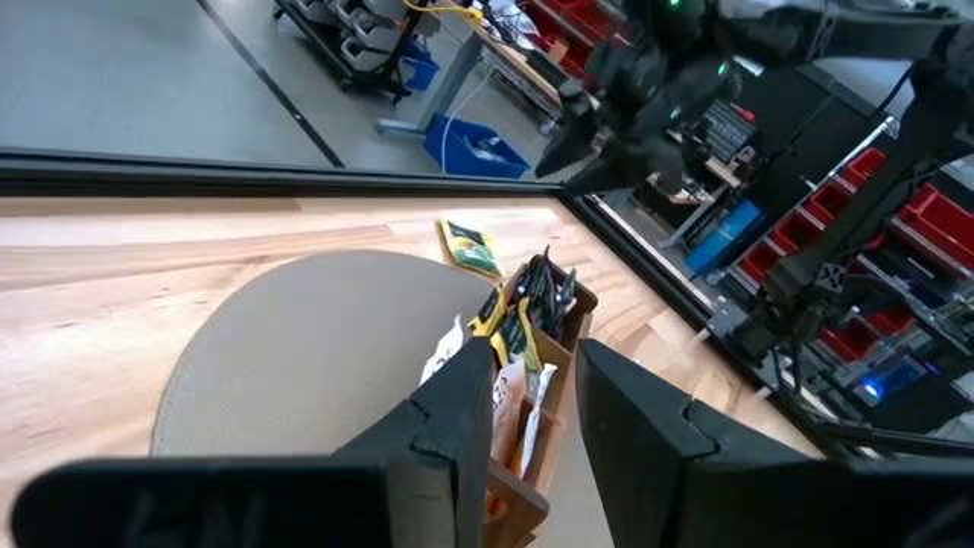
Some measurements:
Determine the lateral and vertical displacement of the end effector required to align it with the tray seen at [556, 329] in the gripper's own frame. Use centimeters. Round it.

right: 4 centimeters, down: 12 centimeters

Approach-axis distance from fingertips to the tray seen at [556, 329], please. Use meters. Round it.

0.26 meters

